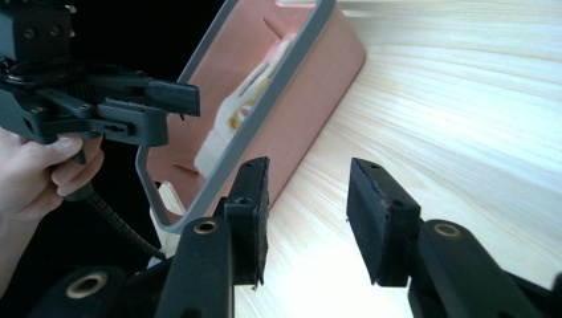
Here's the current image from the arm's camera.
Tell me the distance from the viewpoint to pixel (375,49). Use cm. 29.0 centimetres
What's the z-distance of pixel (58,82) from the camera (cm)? 20.2 centimetres
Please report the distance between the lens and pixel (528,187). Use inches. 6.7 inches
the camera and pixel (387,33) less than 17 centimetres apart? no
